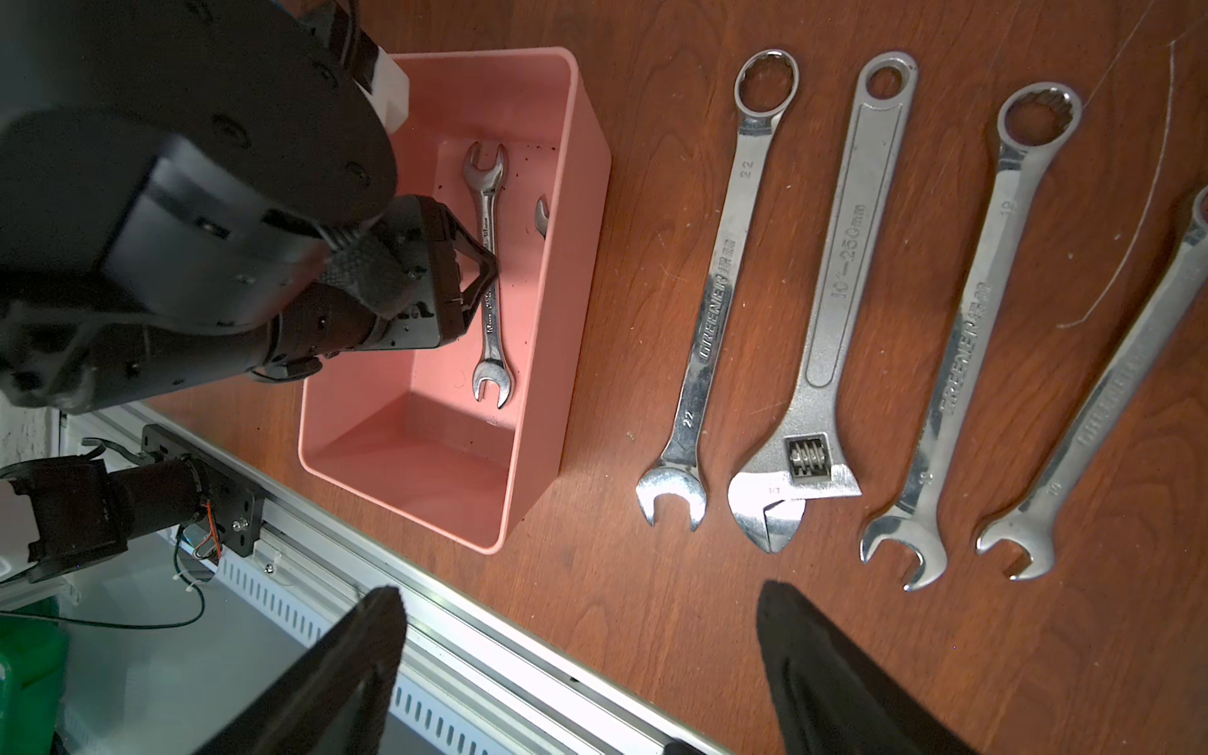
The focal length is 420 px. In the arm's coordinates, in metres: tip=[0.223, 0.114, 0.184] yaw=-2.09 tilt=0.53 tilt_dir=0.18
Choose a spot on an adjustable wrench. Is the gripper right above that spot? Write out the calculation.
Adjustable wrench: at (794, 470)
Going straight down, the gripper lands at: (693, 445)
Error right in the picture ≈ 0.056 m
Error up in the picture ≈ -0.006 m
Picture right, in the arm's axes = (cos(yaw), sin(yaw)) = (cos(-2.09), sin(-2.09)) = (-0.496, -0.868)
Picture up, in the arm's axes = (-sin(yaw), cos(yaw)) = (0.868, -0.496)
Move = error right × picture right + error up × picture up = 0.056 × (-0.496, -0.868) + (-0.006) × (0.868, -0.496) = (-0.033, -0.046) m
New position = tip + move = (0.223, 0.114) + (-0.033, -0.046) = (0.190, 0.068) m
Distance to move = √((-0.033)² + (-0.046)²) = 0.057 m
Lined up (within 0.02 m)? 0.057 ≥ 0.02, so no
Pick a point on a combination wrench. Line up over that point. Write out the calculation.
Combination wrench: at (484, 182)
Going straight down, the gripper lands at: (693, 445)
Error right in the picture ≈ -0.145 m
Error up in the picture ≈ 0.161 m
Picture right, in the arm's axes = (cos(yaw), sin(yaw)) = (cos(-2.09), sin(-2.09)) = (-0.496, -0.868)
Picture up, in the arm's axes = (-sin(yaw), cos(yaw)) = (0.868, -0.496)
Move = error right × picture right + error up × picture up = -0.145 × (-0.496, -0.868) + 0.161 × (0.868, -0.496) = (0.212, 0.046) m
New position = tip + move = (0.223, 0.114) + (0.212, 0.046) = (0.435, 0.160) m
Distance to move = √(0.212² + 0.046²) = 0.217 m
Lined up already (within 0.02 m)? 0.217 ≥ 0.02, so no
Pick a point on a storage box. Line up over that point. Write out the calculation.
Storage box: at (450, 460)
Going straight down, the gripper lands at: (693, 445)
Error right in the picture ≈ -0.170 m
Error up in the picture ≈ -0.022 m
Picture right, in the arm's axes = (cos(yaw), sin(yaw)) = (cos(-2.09), sin(-2.09)) = (-0.496, -0.868)
Picture up, in the arm's axes = (-sin(yaw), cos(yaw)) = (0.868, -0.496)
Move = error right × picture right + error up × picture up = -0.170 × (-0.496, -0.868) + (-0.022) × (0.868, -0.496) = (0.065, 0.158) m
New position = tip + move = (0.223, 0.114) + (0.065, 0.158) = (0.288, 0.272) m
Distance to move = √(0.065² + 0.158²) = 0.171 m
Lined up already (within 0.02 m)? 0.171 ≥ 0.02, so no
